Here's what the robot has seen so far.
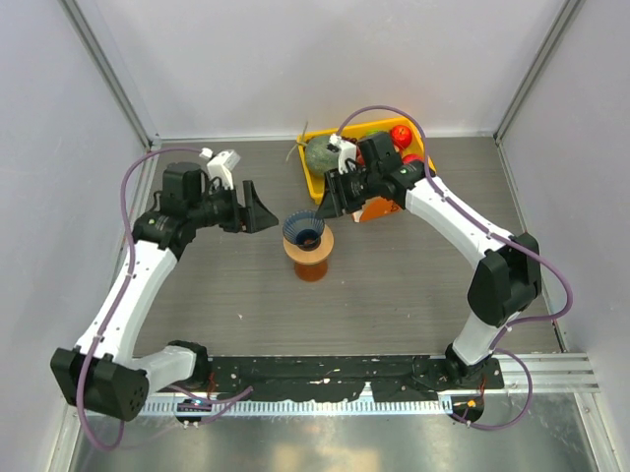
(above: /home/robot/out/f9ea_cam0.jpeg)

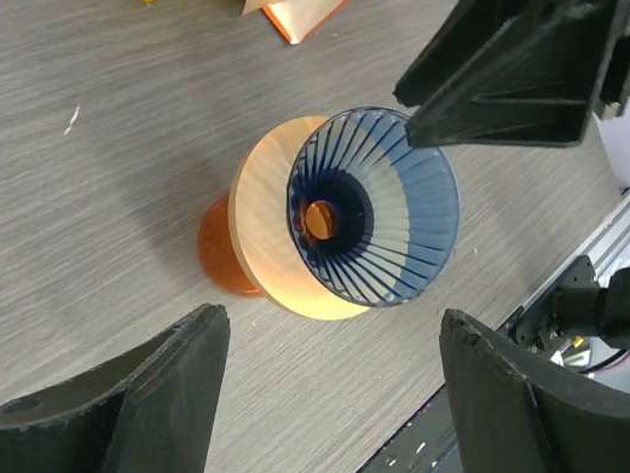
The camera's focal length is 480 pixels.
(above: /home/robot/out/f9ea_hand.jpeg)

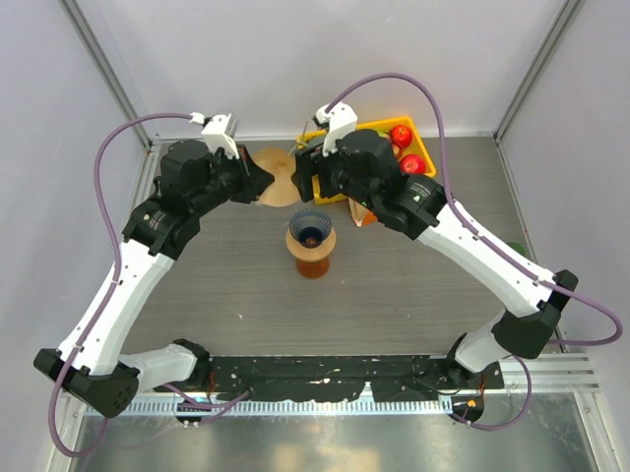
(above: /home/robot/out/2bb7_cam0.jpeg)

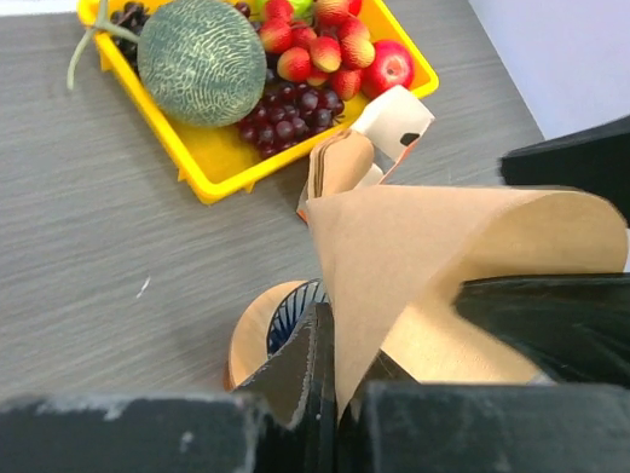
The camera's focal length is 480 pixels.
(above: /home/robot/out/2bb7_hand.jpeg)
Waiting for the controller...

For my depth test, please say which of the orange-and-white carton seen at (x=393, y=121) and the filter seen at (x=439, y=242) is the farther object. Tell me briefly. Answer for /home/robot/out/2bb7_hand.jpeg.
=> My answer is the orange-and-white carton.
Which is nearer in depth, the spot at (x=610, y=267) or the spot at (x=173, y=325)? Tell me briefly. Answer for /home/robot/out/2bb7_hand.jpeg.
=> That's the spot at (x=610, y=267).
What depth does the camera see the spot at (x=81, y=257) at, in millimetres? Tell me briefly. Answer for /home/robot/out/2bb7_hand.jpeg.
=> 466 mm.
